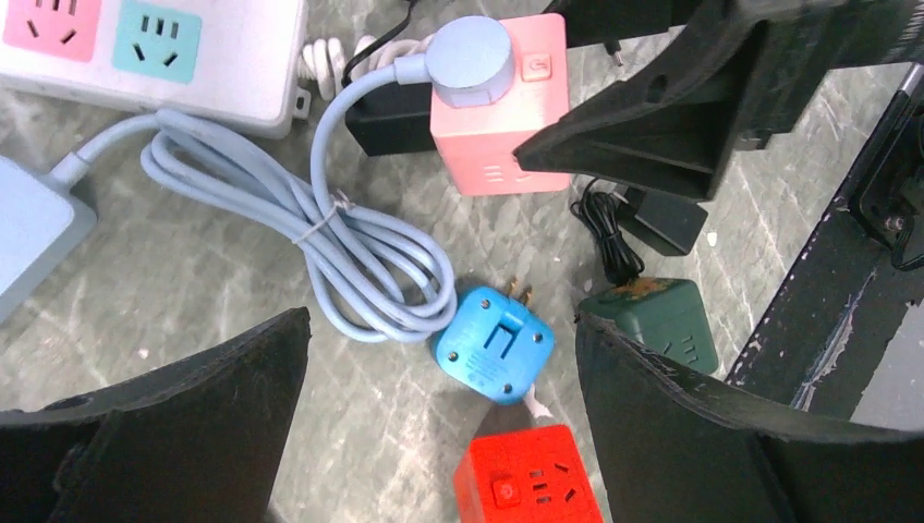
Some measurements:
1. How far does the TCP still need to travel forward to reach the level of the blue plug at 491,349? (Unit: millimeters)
56 millimeters or so.
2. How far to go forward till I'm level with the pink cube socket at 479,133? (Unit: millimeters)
85 millimeters from the fingertips.
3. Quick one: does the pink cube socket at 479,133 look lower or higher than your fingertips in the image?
In the image, the pink cube socket at 479,133 appears higher than the fingertips.
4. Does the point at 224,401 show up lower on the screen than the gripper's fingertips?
Yes.
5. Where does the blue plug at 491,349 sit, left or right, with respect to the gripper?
That's right.
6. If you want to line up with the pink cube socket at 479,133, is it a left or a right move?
Easy: right.
